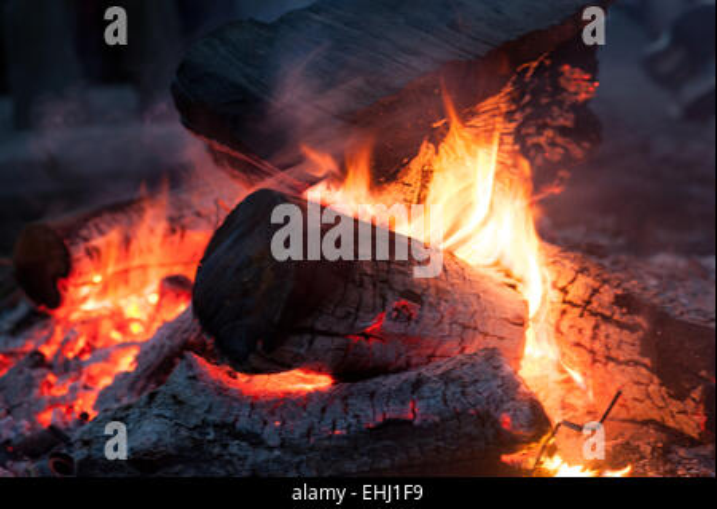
Say the depth of the firewood seen at column 321, row 422. Tell me briefly.

Around 49.6 cm.

Tell me the actual length of the firewood seen at column 321, row 422. Tell me briefly.

Roughly 37.0 cm at its longest.

